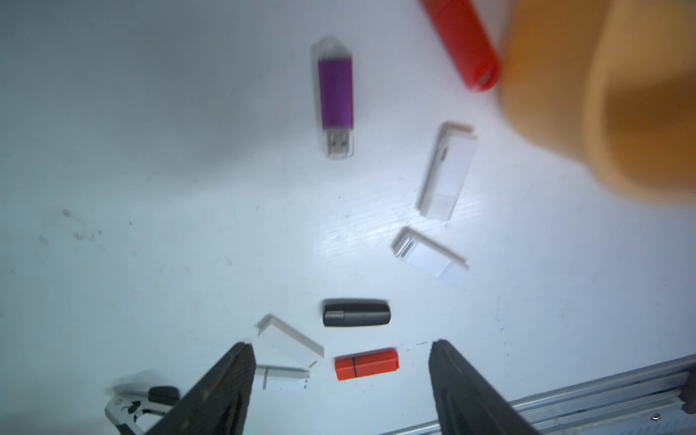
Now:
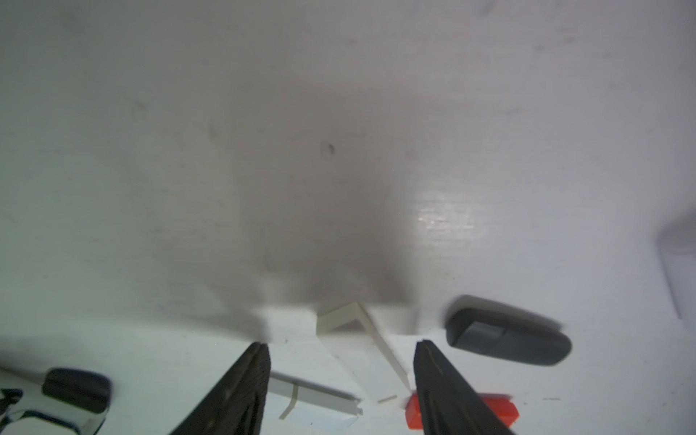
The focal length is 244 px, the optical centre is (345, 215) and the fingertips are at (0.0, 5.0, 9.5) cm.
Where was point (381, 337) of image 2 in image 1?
[295, 330]
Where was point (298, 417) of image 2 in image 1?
[272, 386]
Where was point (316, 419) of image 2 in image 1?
[283, 385]
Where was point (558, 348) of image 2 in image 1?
[384, 313]
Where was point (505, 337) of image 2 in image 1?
[346, 315]
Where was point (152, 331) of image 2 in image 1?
[188, 355]
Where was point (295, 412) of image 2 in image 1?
[269, 383]
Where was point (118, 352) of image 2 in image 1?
[177, 372]
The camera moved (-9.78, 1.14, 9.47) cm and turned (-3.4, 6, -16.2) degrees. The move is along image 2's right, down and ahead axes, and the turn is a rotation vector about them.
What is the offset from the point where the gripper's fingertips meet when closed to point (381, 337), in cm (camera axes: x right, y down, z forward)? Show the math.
Same point in image 1: (295, 330)
Lens distortion: small
Corrected for the turn = (295, 330) rotated by (3.4, -6, 16.2) degrees = (241, 294)
Disparity in x = 241 − 381 = -140 px
Pixels from centre = 241 − 345 = -104 px
Depth = (focal length × move right − pixels from centre × move ahead) / disparity = (244 × (-9.78) − (-104) × 9.47) / (-140) = (-2386.32 − (-984.88)) / (-140) = -1401.44 / (-140) = 10.0 cm
Right of the camera ≈ 1.5 cm
Down from the camera ≈ 4.7 cm
Offset = (right, down, depth) − fingertips = (1.5, 4.7, 10.0) − (0.0, 5.0, 9.5) = (1.5, -0.3, 0.5) cm
Is that point where the fingertips would close? maybe
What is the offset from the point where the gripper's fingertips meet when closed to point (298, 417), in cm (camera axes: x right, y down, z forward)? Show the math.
Same point in image 1: (272, 386)
Lens distortion: small
Corrected for the turn = (272, 386) rotated by (3.4, -6, 16.2) degrees = (203, 342)
Disparity in x = 203 − 298 = -95 px
Pixels from centre = 203 − 345 = -142 px
Depth = (focal length × move right − pixels from centre × move ahead) / disparity = (244 × (-9.78) − (-142) × 9.47) / (-95) = (-2386.32 − (-1344.74)) / (-95) = -1041.58 / (-95) = 11.0 cm
Right of the camera ≈ -2.1 cm
Down from the camera ≈ 8.5 cm
Offset = (right, down, depth) − fingertips = (-2.1, 8.5, 11.0) − (0.0, 5.0, 9.5) = (-2.1, 3.5, 1.5) cm
Is that point where the fingertips would close? no
